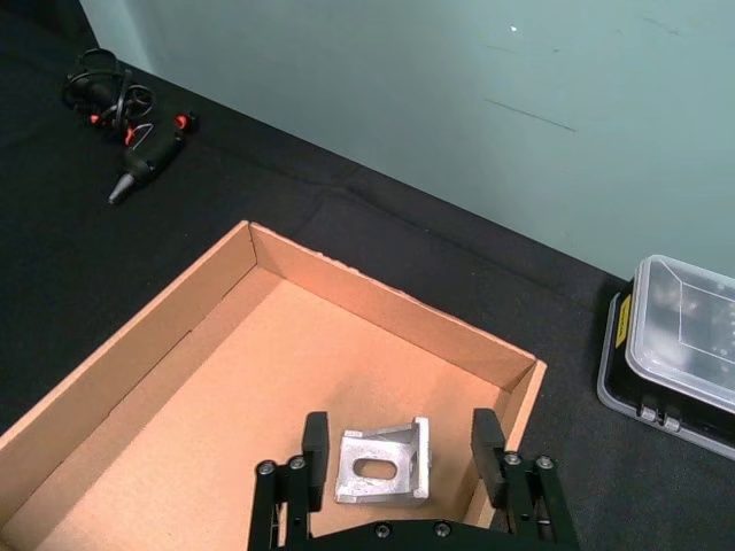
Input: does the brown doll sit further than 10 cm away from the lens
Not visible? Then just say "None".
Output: None
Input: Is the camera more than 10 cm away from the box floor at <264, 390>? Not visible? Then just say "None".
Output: yes
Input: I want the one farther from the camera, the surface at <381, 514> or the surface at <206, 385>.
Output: The surface at <206, 385> is more distant.
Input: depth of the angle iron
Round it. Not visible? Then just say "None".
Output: It's about 24 cm away.
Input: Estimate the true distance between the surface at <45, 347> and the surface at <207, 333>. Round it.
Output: approx 10 cm
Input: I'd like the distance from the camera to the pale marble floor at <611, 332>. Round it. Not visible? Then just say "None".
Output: None
